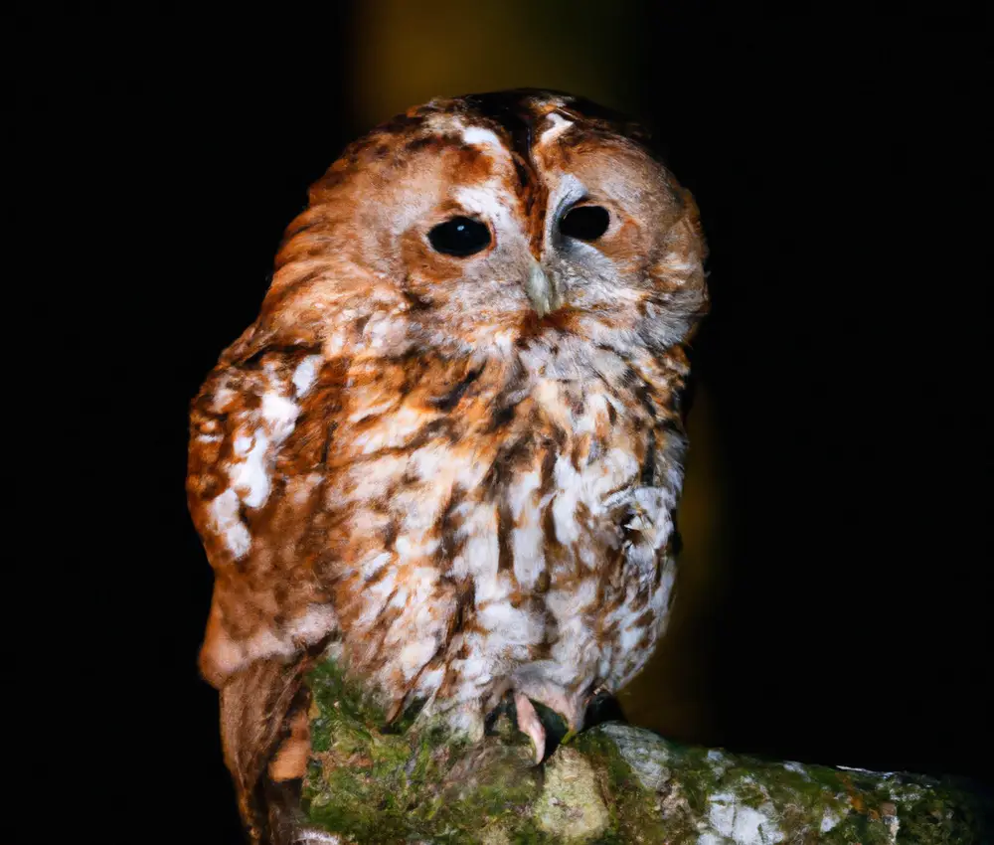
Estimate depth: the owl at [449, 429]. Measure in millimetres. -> 581
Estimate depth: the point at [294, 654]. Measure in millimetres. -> 596
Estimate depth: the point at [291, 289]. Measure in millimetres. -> 595
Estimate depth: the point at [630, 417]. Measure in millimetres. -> 604
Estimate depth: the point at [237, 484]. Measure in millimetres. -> 600
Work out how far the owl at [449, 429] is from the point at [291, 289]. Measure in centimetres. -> 9.5
